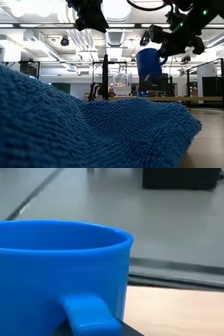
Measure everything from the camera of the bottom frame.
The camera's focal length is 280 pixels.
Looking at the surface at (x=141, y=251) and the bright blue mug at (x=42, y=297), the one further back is the surface at (x=141, y=251).
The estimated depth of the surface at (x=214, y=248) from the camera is 196 centimeters.
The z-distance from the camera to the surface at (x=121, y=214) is 235 centimeters.
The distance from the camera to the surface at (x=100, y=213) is 238 centimeters.
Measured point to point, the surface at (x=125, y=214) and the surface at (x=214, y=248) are 73 centimeters apart.
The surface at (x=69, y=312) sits 9 centimeters from the camera.
